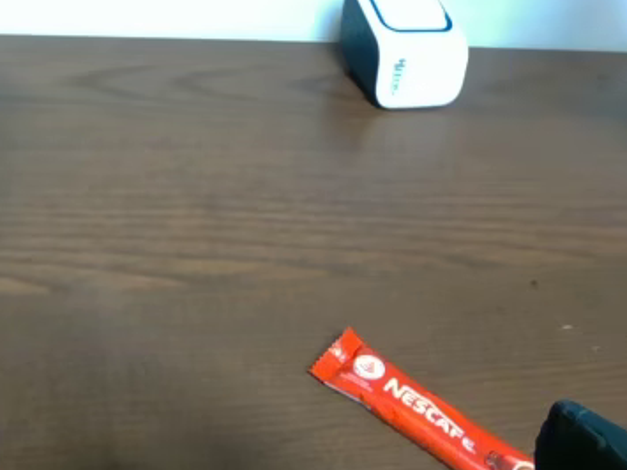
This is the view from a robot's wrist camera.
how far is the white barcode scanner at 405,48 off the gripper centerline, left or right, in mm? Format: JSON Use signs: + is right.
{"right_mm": 120}

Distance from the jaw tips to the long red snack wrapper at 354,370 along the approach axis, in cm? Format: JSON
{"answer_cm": 15}

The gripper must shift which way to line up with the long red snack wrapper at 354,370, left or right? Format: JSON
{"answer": "right"}

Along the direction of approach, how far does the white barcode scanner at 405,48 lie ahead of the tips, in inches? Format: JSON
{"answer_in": 17}

